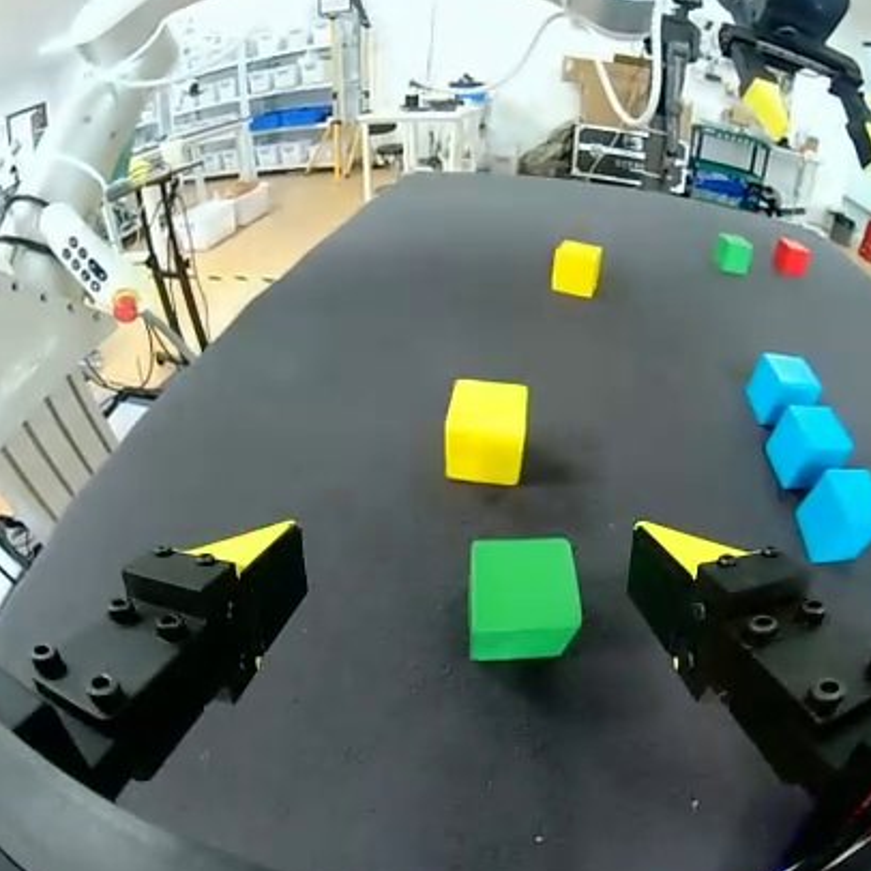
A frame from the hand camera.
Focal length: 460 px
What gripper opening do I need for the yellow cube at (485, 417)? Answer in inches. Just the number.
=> 1.1
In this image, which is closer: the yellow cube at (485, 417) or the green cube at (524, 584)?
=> green cube
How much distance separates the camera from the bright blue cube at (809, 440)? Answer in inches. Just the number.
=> 6.4
